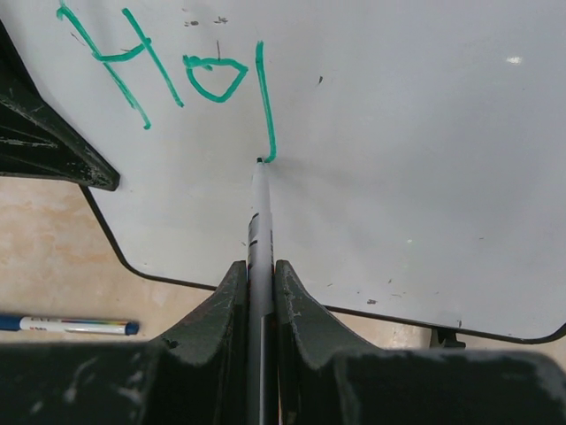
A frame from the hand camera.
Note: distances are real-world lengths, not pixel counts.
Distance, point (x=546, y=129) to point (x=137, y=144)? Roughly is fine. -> 7 inches
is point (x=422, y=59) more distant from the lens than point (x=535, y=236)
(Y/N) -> N
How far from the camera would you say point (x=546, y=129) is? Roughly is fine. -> 6 inches
